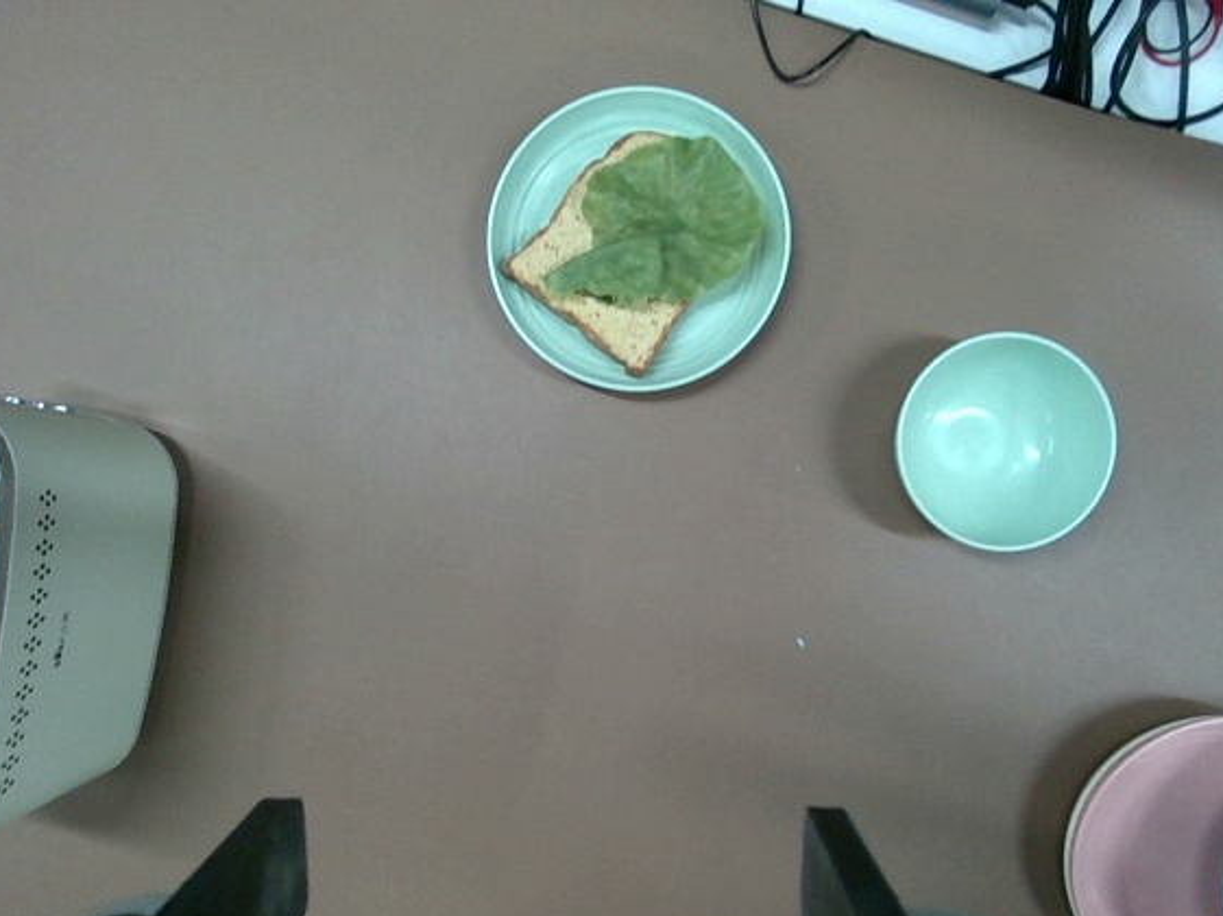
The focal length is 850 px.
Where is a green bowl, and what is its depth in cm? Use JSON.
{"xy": [1006, 437], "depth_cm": 55.5}
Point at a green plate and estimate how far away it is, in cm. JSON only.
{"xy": [526, 186], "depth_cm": 56.4}
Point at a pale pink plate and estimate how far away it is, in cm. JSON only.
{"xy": [1180, 840], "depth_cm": 54.7}
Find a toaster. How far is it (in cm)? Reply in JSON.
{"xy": [35, 611], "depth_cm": 45.0}
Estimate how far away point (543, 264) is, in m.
0.551
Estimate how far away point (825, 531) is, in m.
0.573
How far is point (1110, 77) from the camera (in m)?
0.561
